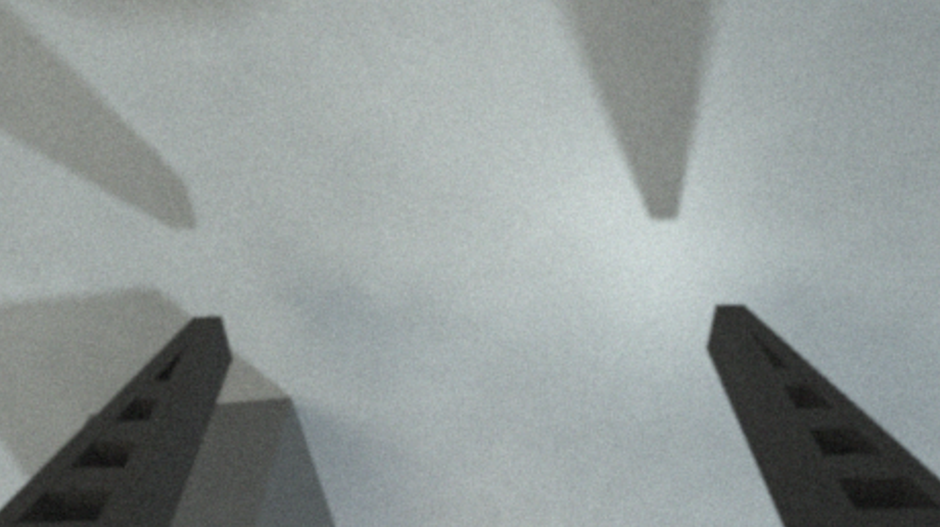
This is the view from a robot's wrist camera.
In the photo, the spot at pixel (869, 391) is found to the right of the gripper.
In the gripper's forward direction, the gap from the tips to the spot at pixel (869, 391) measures 1.9 cm.
